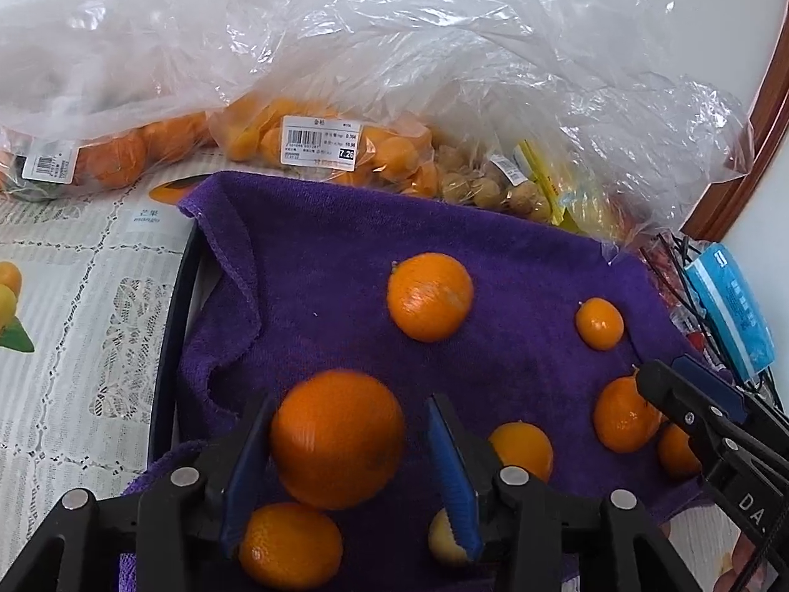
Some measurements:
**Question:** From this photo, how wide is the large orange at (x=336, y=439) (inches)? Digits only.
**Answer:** 1.5

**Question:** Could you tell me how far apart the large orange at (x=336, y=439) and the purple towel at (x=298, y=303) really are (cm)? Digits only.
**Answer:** 10.4

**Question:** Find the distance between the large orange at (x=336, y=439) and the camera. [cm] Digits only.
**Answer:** 9.5

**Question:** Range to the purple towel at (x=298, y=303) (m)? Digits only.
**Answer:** 0.191

